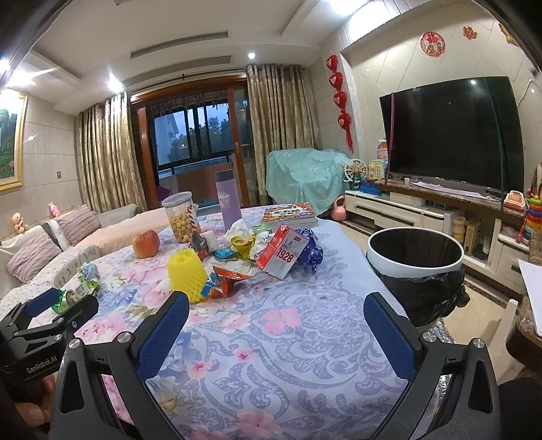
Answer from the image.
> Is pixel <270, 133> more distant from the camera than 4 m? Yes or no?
no
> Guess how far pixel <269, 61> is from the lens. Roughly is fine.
I'd estimate 2.2 m.
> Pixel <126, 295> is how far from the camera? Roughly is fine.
Depth: 0.3 m.
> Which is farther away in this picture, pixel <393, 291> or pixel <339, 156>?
I'd go with pixel <339, 156>.
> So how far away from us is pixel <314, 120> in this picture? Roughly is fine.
About 2.7 m from the camera.
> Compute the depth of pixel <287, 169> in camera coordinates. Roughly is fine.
It's roughly 2.2 m from the lens.
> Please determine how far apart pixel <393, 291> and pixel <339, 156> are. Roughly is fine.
Estimated: 2.1 m.
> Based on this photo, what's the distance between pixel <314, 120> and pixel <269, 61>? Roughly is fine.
Somewhere around 1.1 m.
